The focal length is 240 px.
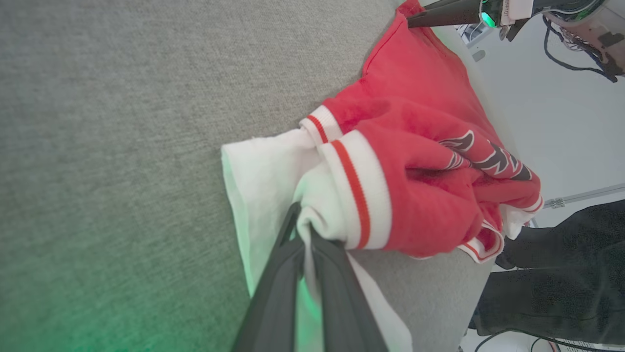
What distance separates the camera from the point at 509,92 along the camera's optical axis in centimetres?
108.3

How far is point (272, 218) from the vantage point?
0.097 m

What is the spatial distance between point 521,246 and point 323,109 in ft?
2.896

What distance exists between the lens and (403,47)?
229 millimetres

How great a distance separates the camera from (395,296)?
0.459ft

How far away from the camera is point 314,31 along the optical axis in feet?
0.517

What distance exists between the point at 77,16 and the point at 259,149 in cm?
7.9

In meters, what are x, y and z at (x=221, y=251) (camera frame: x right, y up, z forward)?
(-0.033, -0.024, 0.088)

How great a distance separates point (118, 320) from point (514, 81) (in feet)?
4.913

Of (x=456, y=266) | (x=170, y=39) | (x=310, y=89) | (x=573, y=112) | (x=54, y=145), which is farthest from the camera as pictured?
(x=573, y=112)

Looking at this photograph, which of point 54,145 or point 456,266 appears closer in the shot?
point 54,145

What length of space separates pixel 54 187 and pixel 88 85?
0.036m

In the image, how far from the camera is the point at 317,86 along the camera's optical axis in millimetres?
142

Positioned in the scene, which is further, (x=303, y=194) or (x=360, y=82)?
(x=360, y=82)

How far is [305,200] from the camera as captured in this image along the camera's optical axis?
0.299 ft

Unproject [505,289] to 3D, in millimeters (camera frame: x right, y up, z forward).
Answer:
(419, -225, 502)

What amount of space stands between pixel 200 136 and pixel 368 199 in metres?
0.069

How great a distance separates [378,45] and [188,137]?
0.182 meters

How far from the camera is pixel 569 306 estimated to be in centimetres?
41.5

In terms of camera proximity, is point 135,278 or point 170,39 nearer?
point 135,278

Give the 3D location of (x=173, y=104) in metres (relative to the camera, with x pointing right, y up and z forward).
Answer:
(-0.053, 0.031, 0.091)

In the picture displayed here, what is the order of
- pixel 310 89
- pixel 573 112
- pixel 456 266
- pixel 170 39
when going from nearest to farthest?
pixel 170 39 < pixel 310 89 < pixel 456 266 < pixel 573 112

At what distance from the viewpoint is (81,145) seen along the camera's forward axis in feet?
0.235
